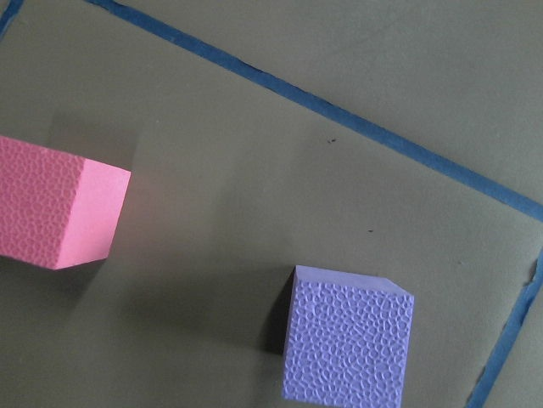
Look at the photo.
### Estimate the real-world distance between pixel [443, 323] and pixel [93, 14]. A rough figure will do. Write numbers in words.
Thirty-two centimetres.

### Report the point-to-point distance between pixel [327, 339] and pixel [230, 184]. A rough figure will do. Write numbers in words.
Twelve centimetres.

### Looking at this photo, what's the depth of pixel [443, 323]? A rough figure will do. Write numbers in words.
Twenty-six centimetres.

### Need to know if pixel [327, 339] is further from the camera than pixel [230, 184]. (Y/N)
N.

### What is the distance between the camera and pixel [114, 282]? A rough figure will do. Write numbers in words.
Twenty-seven centimetres.

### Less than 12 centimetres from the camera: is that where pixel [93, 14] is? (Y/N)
N.

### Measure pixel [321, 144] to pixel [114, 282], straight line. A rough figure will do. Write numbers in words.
Seventeen centimetres.

